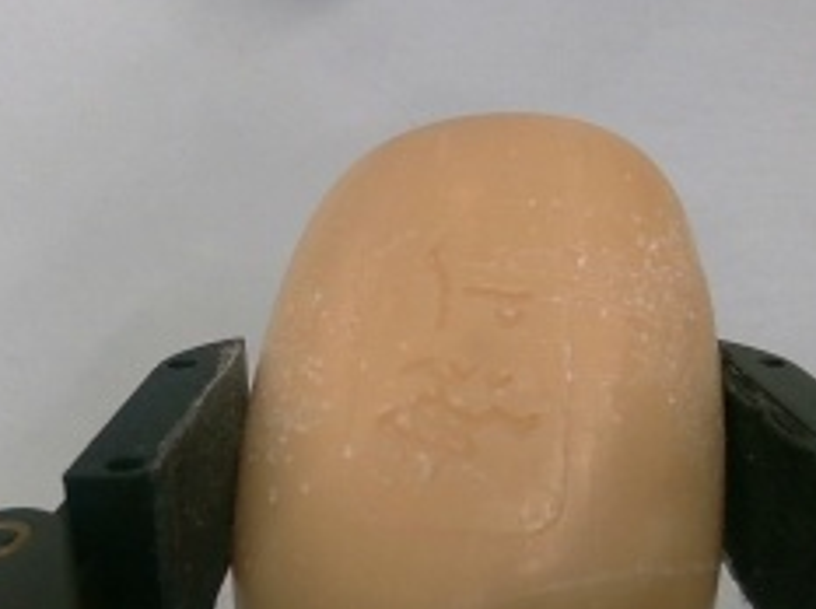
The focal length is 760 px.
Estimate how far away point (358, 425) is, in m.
0.08
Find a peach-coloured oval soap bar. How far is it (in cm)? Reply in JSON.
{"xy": [485, 467], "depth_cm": 7.4}
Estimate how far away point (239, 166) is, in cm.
18.8
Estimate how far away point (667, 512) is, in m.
0.08
